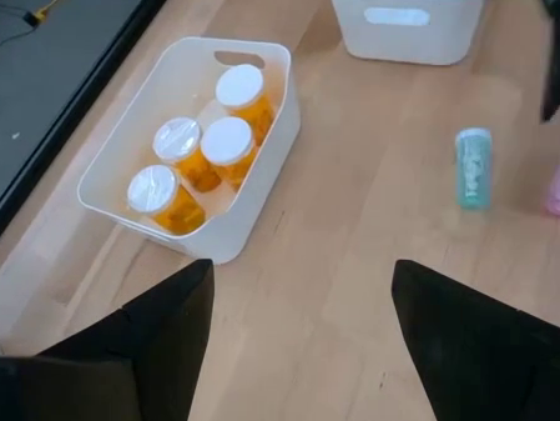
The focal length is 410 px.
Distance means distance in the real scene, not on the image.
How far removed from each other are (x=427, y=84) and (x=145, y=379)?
0.410m

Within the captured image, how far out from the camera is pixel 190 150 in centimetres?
35.1

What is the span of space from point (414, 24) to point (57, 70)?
7.479ft

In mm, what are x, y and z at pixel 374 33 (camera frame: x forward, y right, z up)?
(401, 93, 174)

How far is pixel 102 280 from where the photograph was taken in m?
0.397

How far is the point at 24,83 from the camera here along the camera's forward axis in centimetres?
216.5

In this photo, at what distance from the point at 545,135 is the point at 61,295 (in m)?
0.476

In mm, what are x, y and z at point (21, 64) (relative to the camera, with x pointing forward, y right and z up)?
(2261, -1494, 844)

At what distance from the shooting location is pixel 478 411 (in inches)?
2.79

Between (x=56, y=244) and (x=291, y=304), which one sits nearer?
(x=291, y=304)

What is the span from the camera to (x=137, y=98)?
386 millimetres

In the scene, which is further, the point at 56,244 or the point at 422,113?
the point at 56,244

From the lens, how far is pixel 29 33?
2.404 meters

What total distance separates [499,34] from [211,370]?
0.421 meters

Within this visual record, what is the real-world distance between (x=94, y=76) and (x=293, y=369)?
45.2cm

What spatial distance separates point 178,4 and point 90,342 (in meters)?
0.625

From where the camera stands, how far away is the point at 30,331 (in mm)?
390

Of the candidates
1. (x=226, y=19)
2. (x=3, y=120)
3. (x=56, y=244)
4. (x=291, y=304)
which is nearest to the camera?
(x=291, y=304)

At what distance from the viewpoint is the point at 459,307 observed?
0.252 feet

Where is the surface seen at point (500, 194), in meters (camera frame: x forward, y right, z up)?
(0.336, 0.180, 0.013)

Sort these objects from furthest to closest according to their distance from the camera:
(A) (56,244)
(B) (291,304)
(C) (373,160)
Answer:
(A) (56,244) > (C) (373,160) > (B) (291,304)

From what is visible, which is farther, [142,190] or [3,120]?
[3,120]

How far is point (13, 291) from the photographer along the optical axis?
1.373ft
